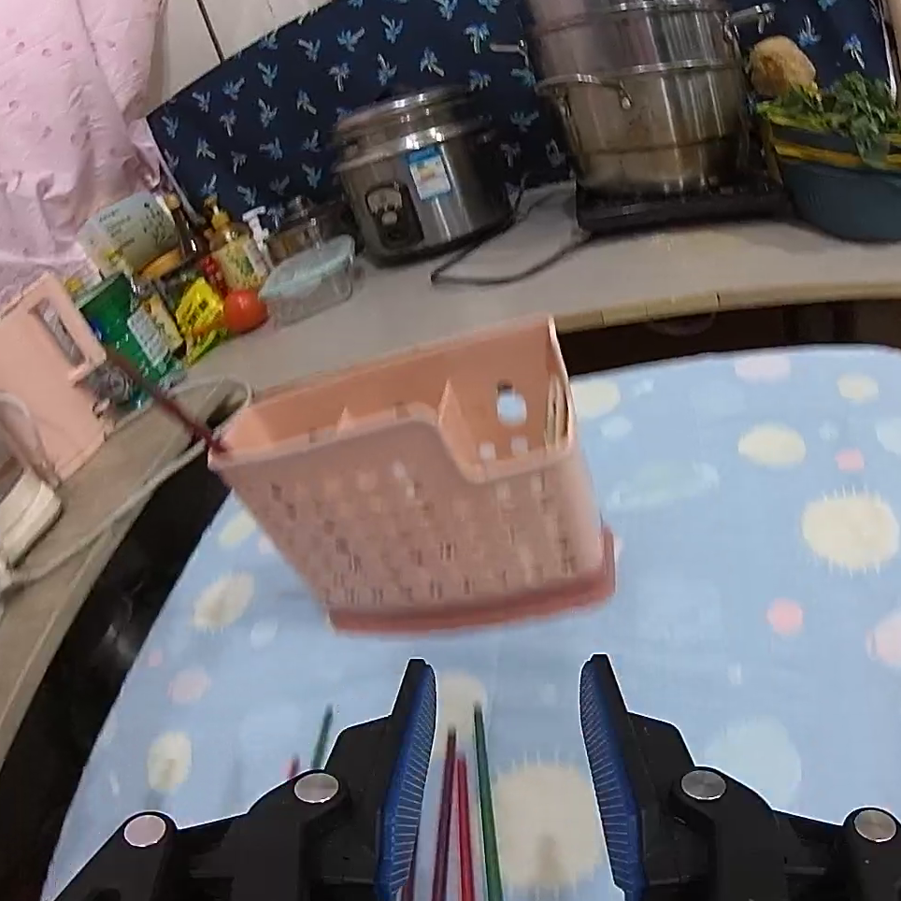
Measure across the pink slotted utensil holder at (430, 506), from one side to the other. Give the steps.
Real span ~ 15.9 cm
Edges: (373, 362), (447, 630)
Span in the image = sqrt((447 - 373)**2 + (630 - 362)**2) = 278 px
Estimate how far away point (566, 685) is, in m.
0.289
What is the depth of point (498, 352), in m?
0.279
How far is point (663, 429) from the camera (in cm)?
41.5
